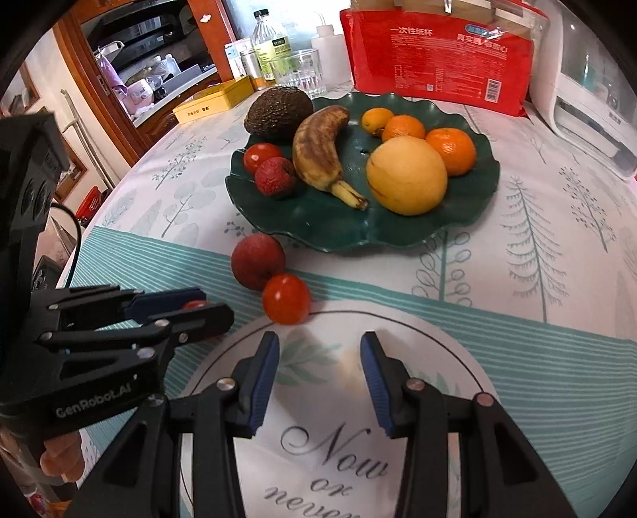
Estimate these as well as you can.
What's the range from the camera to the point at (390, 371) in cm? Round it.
9
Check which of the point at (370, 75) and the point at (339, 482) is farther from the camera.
point at (370, 75)
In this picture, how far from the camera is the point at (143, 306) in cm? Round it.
12
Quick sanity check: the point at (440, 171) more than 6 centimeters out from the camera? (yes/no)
Yes.
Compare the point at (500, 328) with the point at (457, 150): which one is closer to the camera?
point at (500, 328)
